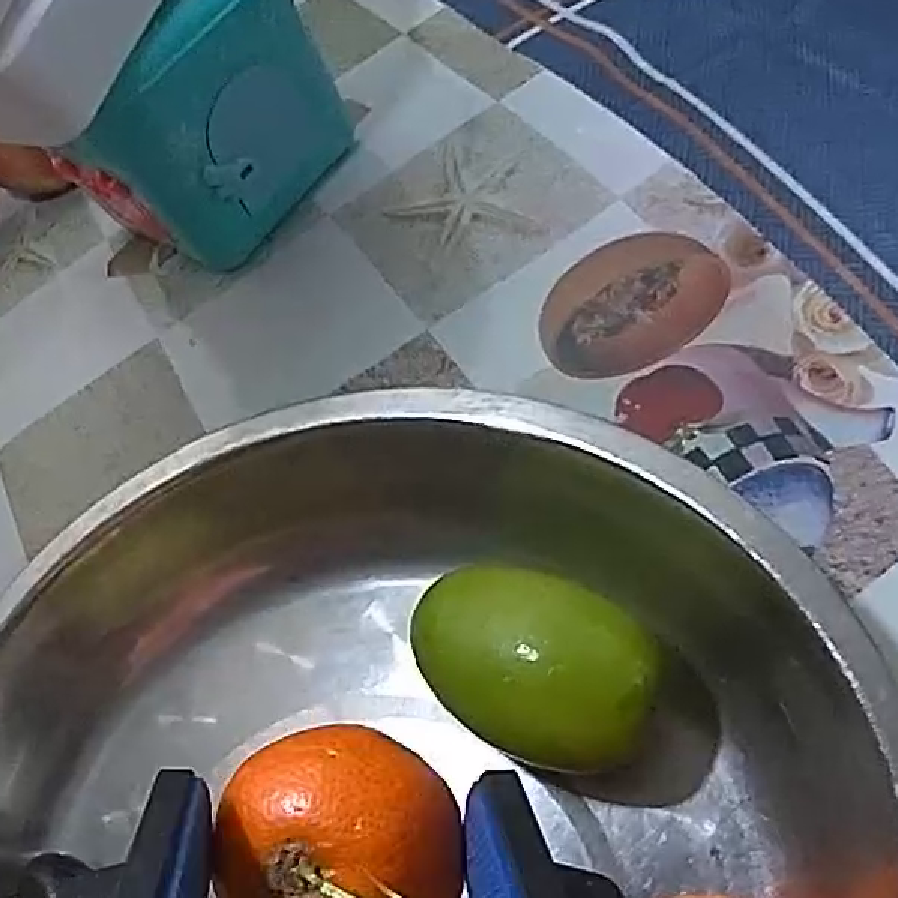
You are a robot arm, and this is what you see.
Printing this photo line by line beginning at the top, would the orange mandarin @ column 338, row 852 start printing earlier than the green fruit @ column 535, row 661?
no
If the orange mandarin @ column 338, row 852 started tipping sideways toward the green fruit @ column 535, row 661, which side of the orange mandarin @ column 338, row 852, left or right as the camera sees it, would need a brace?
right
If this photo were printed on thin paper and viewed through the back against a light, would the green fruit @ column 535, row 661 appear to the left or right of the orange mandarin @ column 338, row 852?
left
